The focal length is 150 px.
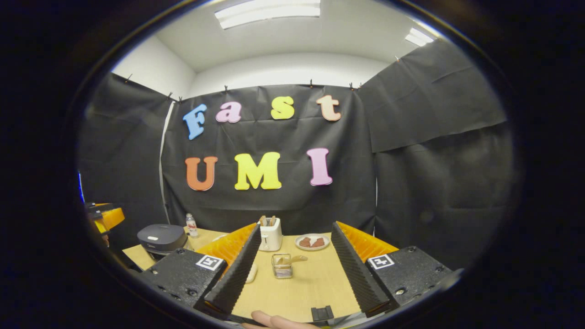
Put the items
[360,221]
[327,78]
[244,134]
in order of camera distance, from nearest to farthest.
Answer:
[360,221]
[244,134]
[327,78]

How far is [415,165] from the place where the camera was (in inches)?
27.46

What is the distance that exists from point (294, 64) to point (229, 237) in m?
2.176

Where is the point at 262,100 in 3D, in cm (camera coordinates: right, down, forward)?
(-29.6, -69.8, 120.3)

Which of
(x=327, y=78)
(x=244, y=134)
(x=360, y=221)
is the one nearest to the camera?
(x=360, y=221)

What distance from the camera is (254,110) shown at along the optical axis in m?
1.181

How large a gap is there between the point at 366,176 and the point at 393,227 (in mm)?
508

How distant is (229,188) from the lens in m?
1.051

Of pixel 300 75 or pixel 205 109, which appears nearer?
pixel 205 109

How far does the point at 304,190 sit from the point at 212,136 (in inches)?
36.54

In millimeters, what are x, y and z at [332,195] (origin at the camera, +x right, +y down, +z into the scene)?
(276, 236, 1057)

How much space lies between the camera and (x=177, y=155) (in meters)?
1.044

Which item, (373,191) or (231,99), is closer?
(373,191)

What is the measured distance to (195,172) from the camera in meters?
1.050

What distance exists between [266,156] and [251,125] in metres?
0.336

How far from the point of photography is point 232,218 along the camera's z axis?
1.003 m

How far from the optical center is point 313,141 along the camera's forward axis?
114.5cm

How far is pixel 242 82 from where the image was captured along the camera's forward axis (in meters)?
1.479

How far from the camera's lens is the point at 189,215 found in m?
0.745

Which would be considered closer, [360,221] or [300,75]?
[360,221]

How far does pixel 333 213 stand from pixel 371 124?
0.889 m

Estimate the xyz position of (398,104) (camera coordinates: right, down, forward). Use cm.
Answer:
(77.9, -53.8, 80.5)

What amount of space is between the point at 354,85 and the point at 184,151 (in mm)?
1935
